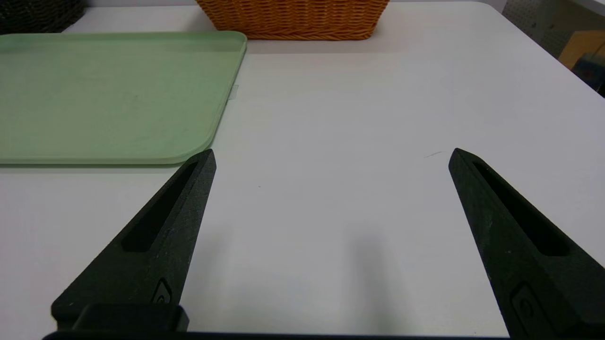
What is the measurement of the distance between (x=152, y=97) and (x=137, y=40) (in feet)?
0.555

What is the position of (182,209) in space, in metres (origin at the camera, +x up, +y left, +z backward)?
(-0.011, 0.035, -0.088)

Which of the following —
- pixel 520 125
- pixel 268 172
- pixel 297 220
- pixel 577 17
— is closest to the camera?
pixel 297 220

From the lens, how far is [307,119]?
1.004ft

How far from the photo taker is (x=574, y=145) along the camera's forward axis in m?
0.270

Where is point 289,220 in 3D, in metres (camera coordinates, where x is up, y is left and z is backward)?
(-0.035, 0.011, -0.222)

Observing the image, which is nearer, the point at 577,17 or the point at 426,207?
the point at 426,207

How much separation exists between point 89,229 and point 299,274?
15.7 centimetres

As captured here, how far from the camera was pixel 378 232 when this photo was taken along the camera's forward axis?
0.214 meters

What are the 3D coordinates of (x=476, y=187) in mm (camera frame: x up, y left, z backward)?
(-5, -56, -100)

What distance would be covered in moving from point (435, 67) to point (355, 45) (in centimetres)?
11.3

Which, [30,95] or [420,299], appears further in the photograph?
[30,95]

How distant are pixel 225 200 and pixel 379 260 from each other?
12.2 centimetres

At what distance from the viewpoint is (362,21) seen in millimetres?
409

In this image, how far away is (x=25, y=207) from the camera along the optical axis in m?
0.236

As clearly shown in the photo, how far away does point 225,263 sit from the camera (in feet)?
0.656

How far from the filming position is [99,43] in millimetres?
439

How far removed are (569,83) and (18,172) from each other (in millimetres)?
562

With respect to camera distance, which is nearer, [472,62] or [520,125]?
[520,125]

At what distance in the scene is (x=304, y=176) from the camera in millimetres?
252

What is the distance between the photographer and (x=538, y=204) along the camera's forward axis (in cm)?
22.7

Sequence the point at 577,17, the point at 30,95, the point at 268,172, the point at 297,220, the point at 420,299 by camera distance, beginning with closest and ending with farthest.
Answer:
the point at 420,299
the point at 297,220
the point at 268,172
the point at 30,95
the point at 577,17

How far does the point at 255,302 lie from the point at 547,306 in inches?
5.91
